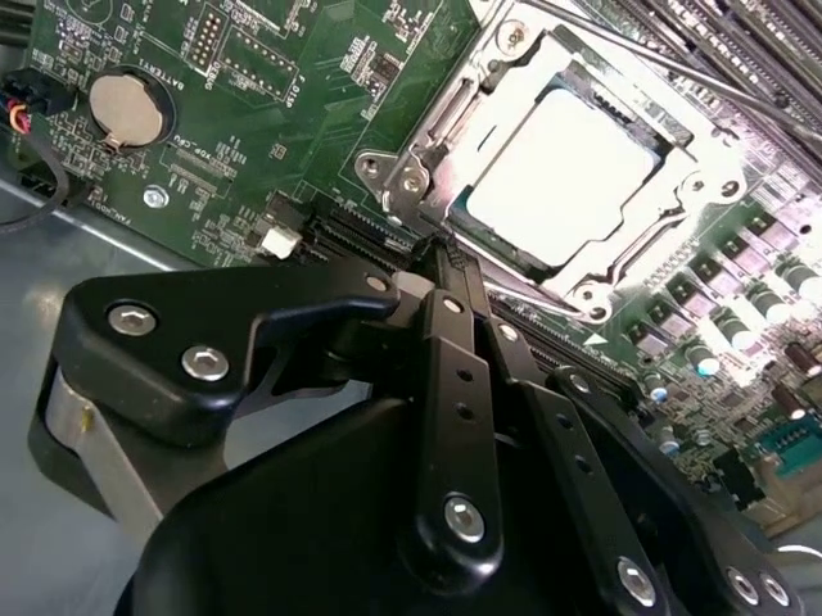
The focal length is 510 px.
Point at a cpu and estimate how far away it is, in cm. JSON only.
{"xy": [558, 172], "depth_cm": 14.6}
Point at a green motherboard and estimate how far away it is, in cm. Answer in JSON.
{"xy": [257, 143], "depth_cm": 15.2}
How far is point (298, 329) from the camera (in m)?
0.10
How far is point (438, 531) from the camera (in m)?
0.06
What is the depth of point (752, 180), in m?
0.15
